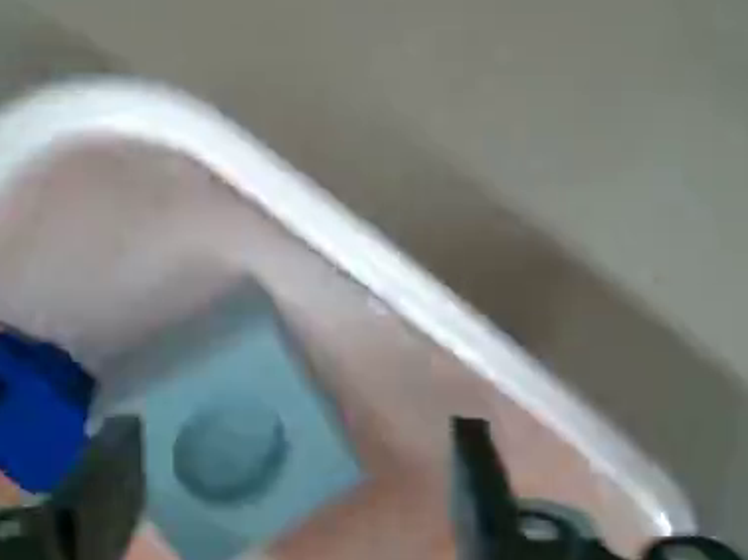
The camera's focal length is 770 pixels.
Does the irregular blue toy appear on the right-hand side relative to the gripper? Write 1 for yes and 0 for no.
0
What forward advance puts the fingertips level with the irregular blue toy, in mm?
178
